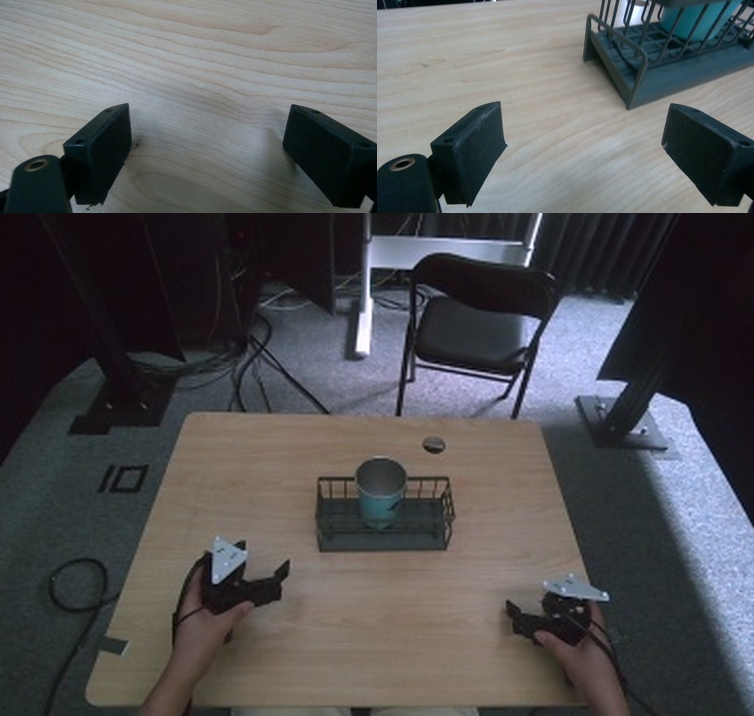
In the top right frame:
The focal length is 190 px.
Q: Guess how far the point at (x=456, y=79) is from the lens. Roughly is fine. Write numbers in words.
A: Twenty-one centimetres
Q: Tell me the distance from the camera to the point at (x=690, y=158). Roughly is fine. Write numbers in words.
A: Eight centimetres
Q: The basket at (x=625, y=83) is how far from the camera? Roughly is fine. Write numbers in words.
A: Nineteen centimetres
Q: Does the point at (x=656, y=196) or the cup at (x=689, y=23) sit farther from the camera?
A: The cup at (x=689, y=23)
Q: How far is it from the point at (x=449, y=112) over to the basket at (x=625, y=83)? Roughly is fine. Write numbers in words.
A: Seventeen centimetres
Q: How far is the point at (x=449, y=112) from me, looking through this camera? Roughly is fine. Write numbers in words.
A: Eighteen centimetres
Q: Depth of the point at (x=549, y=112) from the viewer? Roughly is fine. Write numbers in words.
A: Eighteen centimetres
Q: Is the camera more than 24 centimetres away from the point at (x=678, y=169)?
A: No
